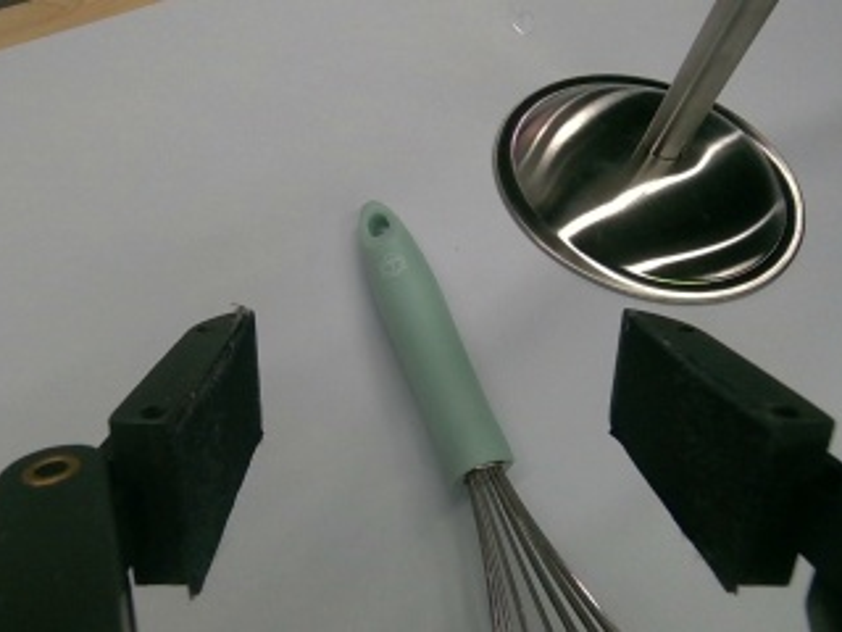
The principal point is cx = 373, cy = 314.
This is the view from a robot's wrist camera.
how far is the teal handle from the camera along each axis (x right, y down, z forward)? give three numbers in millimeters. (27, 33, 182)
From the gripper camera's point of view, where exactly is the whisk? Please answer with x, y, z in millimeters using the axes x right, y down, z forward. (51, 87, 174)
